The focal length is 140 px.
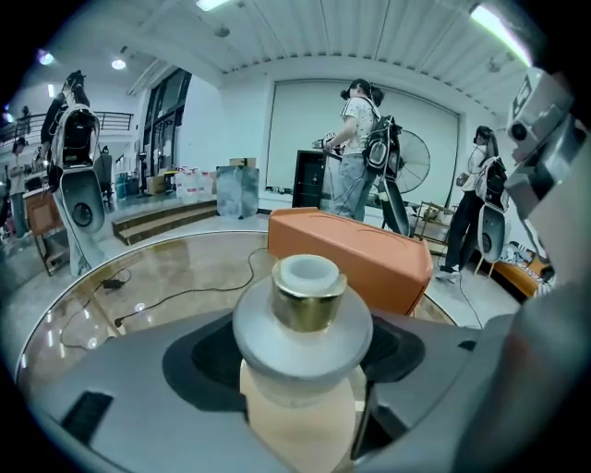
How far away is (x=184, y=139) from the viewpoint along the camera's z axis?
2480mm

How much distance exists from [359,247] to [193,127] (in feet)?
14.138

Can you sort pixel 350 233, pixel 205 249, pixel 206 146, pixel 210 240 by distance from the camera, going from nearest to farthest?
pixel 350 233, pixel 205 249, pixel 210 240, pixel 206 146

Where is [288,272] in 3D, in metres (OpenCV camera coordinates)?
(-0.005, 0.016, 0.062)

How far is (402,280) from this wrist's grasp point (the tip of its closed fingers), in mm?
101

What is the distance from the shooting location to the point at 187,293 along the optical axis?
63.4 cm

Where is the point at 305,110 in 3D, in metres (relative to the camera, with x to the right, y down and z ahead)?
(0.106, -2.263, 1.955)

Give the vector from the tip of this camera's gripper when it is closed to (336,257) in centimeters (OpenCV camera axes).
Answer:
(3.9, -2.9, 6.1)

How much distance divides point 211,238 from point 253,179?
1.303m

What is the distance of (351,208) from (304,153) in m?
1.202

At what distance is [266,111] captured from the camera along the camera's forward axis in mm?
1970

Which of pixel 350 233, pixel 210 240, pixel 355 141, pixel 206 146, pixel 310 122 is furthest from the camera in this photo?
pixel 206 146

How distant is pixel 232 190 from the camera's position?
1.970 metres

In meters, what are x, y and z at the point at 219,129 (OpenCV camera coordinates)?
(-1.667, -2.267, 2.243)

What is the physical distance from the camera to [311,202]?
2.077 m

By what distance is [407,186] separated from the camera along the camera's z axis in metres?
1.395

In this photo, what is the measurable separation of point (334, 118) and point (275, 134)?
3.586ft

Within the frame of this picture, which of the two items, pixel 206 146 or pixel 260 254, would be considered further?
pixel 206 146

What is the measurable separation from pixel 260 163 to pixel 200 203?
51.64 inches

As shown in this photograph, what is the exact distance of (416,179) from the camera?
1273mm

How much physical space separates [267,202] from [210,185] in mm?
1221

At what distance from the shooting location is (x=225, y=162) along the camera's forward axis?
8.028 ft

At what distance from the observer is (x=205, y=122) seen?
2237 millimetres

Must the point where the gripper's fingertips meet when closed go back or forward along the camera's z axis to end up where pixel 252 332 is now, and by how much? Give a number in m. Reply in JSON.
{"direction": "back", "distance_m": 0.050}

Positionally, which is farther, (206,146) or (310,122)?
(206,146)

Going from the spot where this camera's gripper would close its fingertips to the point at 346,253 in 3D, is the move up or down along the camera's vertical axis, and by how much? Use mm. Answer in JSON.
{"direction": "up", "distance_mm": 35}
